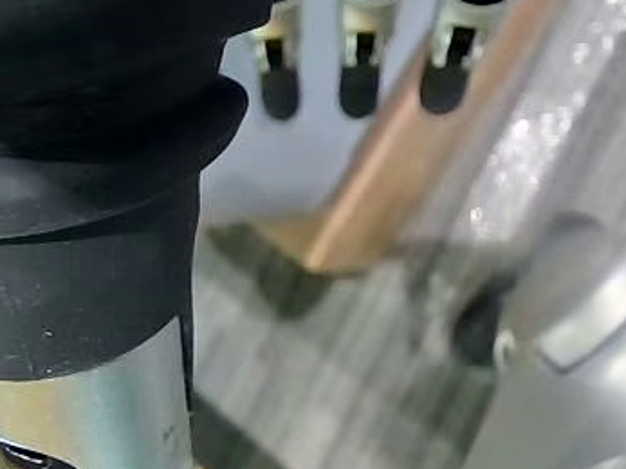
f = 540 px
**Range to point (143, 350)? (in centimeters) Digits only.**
8.1

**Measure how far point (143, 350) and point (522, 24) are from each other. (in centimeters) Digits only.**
56.4

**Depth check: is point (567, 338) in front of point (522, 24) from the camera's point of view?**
Yep

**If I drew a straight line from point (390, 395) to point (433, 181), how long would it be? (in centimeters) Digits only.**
23.9

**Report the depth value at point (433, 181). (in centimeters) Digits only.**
58.3

